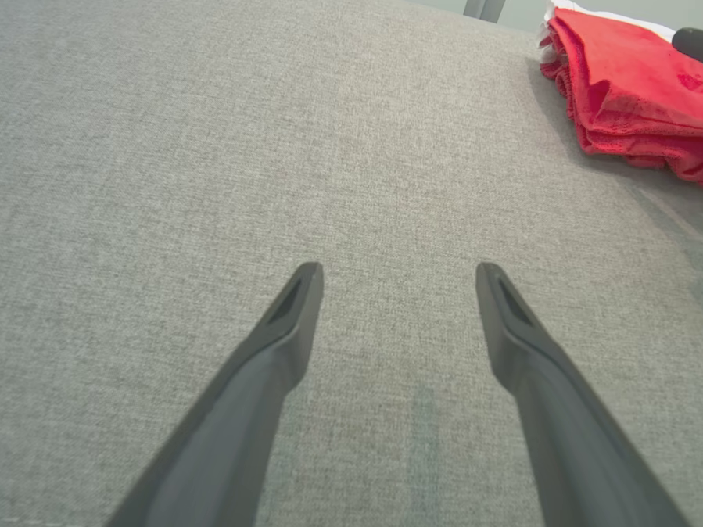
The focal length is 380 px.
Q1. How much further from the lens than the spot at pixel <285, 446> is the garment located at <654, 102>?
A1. 5.8 centimetres.

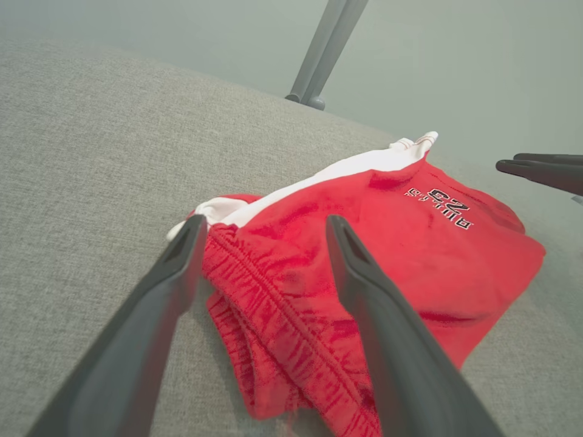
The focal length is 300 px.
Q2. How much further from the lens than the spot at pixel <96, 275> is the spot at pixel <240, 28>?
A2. 40.1 centimetres.

